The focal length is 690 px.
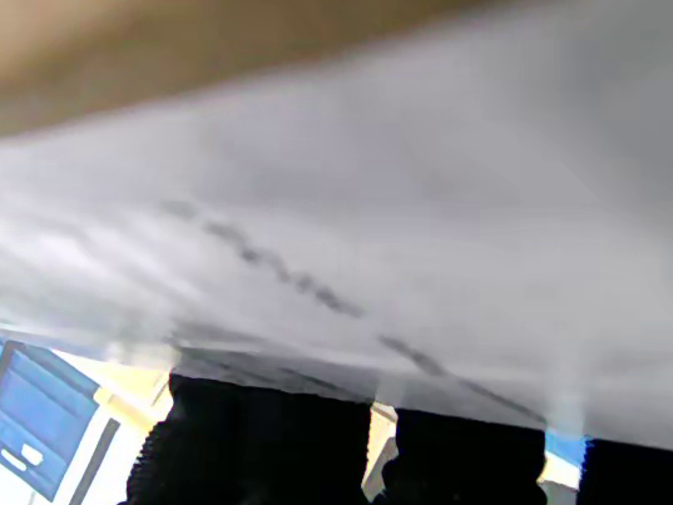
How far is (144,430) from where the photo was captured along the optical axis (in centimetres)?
32.2

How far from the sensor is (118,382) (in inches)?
13.12

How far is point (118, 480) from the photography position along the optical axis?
0.322 m

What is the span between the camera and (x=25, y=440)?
341mm

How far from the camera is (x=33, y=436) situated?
34.0cm

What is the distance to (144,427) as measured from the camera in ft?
1.059
